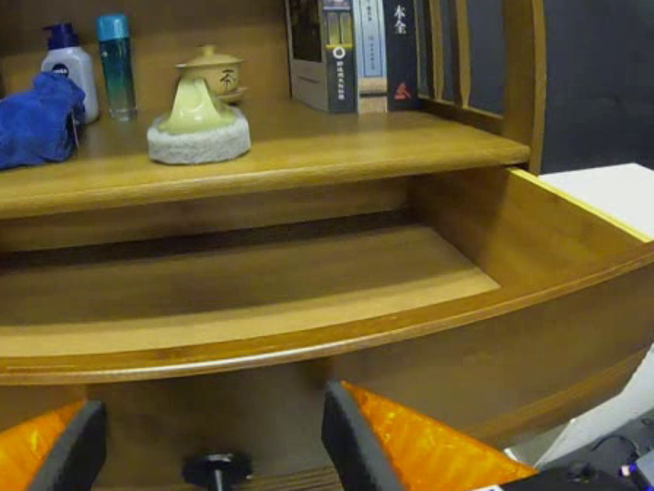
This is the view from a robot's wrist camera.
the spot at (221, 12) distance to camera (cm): 53.8
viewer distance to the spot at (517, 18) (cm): 30.6
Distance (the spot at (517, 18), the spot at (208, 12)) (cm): 40.3
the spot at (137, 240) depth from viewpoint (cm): 44.2
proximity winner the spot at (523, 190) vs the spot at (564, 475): spot at (564, 475)
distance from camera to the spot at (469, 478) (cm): 9.5
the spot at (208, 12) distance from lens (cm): 53.2
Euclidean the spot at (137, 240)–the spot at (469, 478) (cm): 41.6
